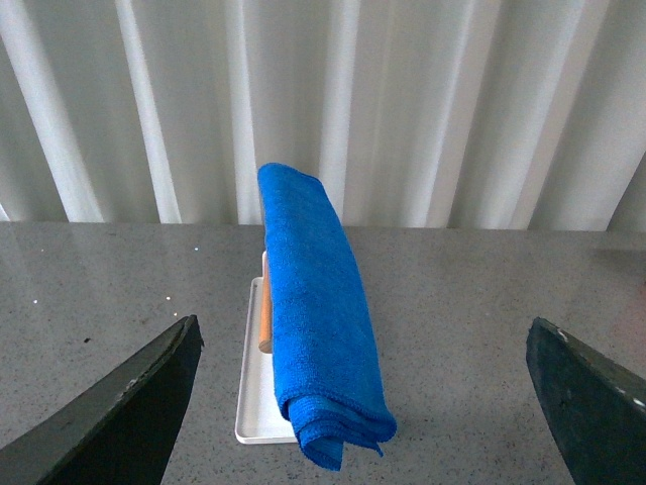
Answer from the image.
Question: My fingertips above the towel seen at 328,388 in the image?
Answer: Yes.

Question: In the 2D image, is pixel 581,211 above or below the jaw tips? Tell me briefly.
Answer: In the 2D image, pixel 581,211 is above the jaw tips.

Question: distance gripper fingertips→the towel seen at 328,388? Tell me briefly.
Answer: 172 mm, roughly.

